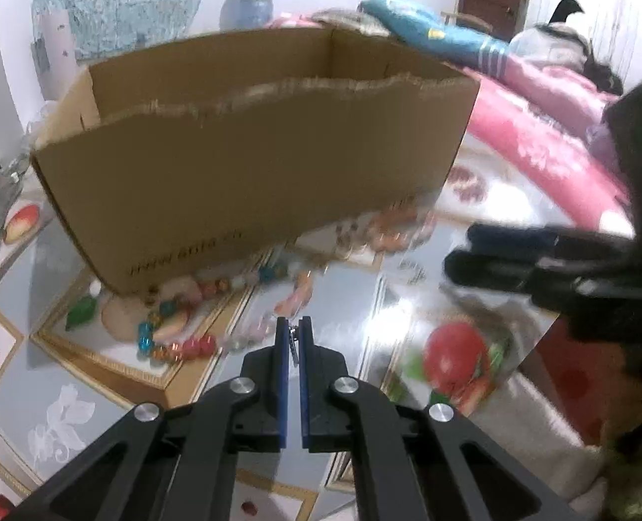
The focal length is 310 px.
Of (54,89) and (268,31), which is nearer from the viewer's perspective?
(268,31)

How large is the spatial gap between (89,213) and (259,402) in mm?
121

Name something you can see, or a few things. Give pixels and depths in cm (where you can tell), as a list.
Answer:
- open brown cardboard box (257, 174): 15.7 cm
- small silver metal charm (292, 336)

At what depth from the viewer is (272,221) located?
19.3cm

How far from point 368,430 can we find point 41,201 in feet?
1.160

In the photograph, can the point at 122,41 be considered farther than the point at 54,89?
Yes

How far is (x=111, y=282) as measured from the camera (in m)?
0.155

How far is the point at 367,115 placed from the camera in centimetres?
16.4

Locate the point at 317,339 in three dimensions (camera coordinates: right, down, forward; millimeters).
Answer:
(-1, 45, 169)

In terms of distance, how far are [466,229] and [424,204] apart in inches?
1.73

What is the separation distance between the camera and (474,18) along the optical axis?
4.835 feet

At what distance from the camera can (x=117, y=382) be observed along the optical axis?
0.133 metres

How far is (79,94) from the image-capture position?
6.15 inches

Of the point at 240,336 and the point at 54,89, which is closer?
the point at 240,336

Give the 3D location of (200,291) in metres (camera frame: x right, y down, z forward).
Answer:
(-0.073, 0.019, 0.175)

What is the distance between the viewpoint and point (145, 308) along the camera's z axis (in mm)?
166

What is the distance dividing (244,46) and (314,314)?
0.969 feet

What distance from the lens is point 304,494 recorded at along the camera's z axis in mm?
116
